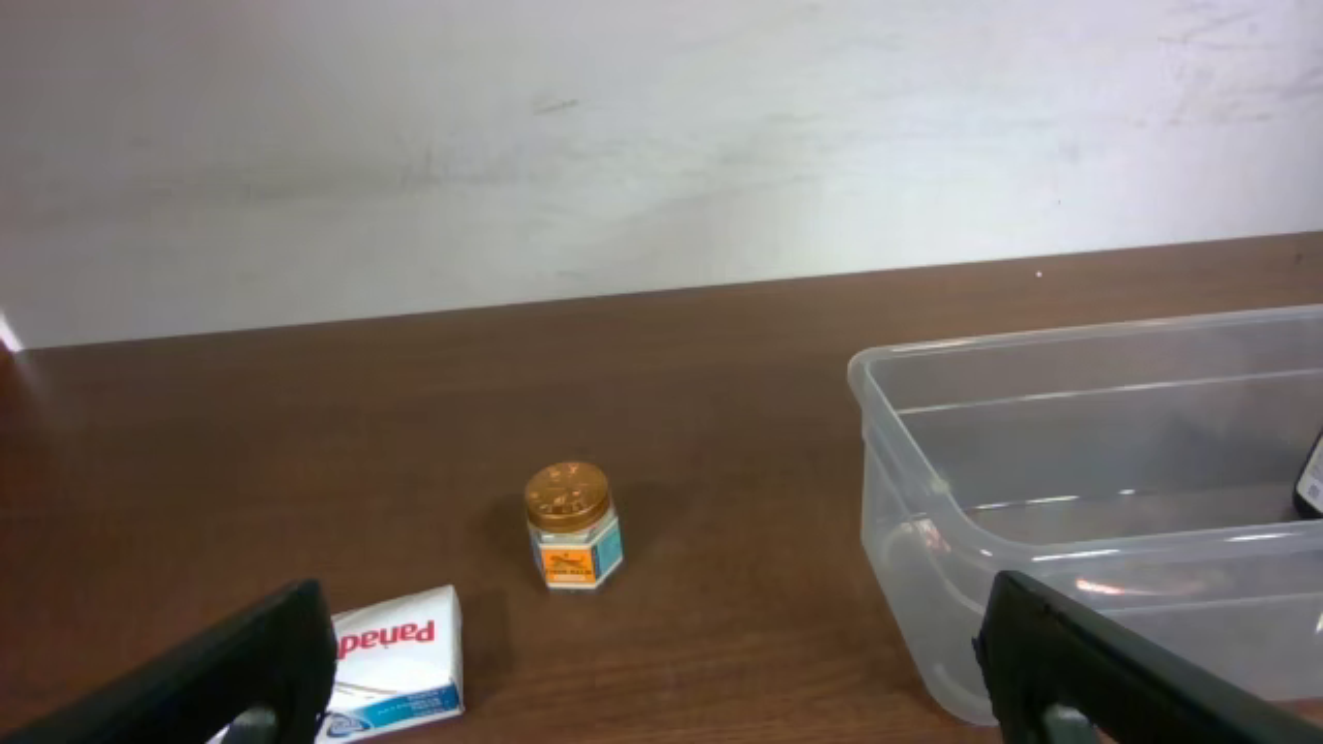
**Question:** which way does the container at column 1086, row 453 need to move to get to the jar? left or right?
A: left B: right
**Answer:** A

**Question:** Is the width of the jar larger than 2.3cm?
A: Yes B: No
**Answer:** A

